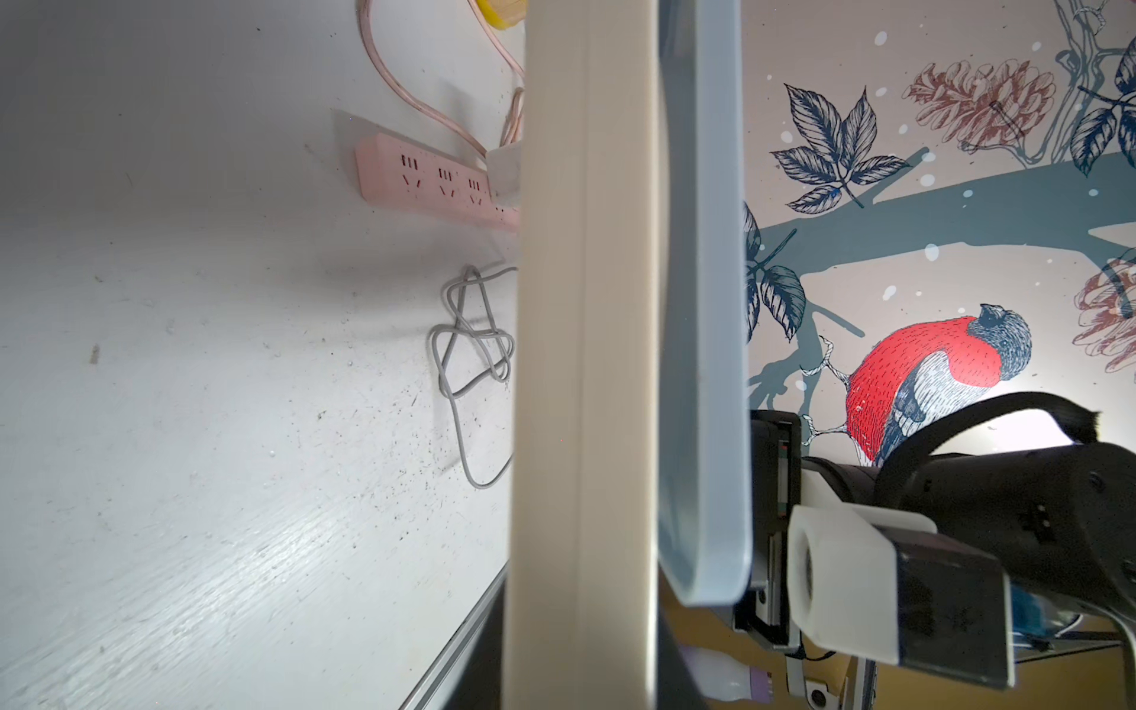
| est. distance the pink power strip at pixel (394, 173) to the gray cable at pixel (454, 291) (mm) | 120 |
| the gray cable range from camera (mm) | 401 |
